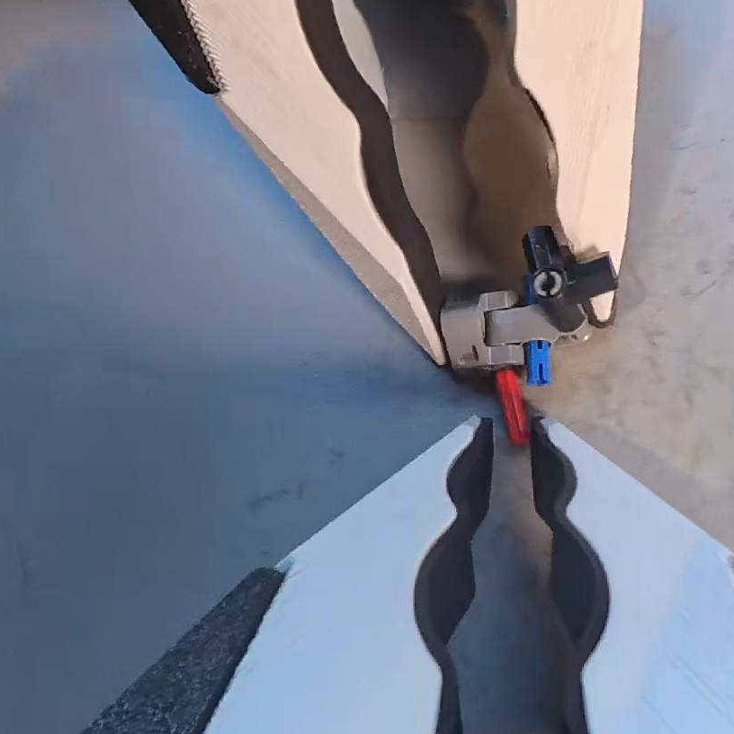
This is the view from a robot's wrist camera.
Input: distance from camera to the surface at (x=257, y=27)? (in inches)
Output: About 5.5 in
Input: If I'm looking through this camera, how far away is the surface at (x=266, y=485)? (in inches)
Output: About 6.9 in
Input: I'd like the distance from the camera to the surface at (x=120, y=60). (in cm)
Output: About 23.7 cm
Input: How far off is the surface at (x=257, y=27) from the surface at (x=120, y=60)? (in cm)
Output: About 11.2 cm
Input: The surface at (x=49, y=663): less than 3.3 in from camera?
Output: No
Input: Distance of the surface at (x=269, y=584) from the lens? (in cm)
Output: About 9.3 cm
